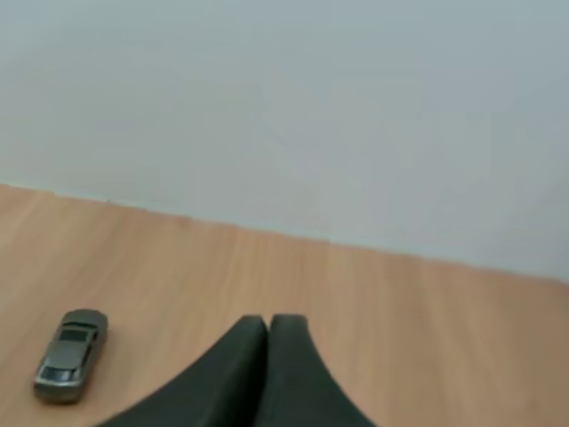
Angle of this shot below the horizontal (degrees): 27
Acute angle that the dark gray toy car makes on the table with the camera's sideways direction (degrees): 90
